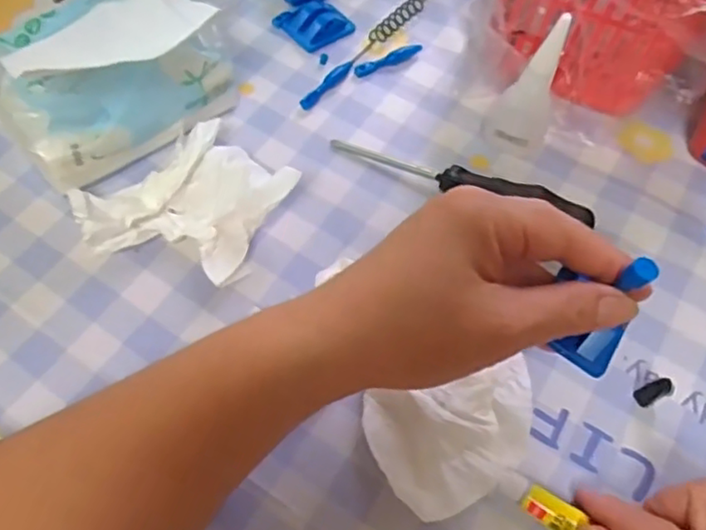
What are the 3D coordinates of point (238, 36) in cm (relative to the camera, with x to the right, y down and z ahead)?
(-8.5, -16.8, 45.4)

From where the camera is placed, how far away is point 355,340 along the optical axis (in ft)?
0.758

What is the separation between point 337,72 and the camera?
43.5cm

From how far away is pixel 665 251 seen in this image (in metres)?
0.388

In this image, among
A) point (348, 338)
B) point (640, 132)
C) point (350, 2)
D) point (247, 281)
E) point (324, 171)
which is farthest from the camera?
point (350, 2)

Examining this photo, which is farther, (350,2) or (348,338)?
(350,2)

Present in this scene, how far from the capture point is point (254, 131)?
0.409 metres

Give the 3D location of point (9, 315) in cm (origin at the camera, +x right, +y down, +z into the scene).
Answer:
(-18.7, 2.7, 32.4)

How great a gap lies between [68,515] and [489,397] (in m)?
0.201

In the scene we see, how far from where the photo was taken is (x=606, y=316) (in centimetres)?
25.3

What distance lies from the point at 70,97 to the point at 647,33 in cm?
33.3

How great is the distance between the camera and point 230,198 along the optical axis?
0.360 m

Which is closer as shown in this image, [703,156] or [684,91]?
[684,91]

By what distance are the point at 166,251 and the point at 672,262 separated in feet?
0.954

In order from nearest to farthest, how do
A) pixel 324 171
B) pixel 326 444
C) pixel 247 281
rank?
1. pixel 326 444
2. pixel 247 281
3. pixel 324 171

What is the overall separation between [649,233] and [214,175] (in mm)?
260

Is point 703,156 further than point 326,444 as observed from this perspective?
Yes

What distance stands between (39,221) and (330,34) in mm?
243

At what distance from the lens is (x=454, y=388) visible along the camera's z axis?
1.063 ft

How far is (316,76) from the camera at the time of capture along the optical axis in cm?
44.1

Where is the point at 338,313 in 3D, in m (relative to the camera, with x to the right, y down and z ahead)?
(-0.006, 0.018, 0.229)

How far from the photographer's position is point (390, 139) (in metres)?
0.415
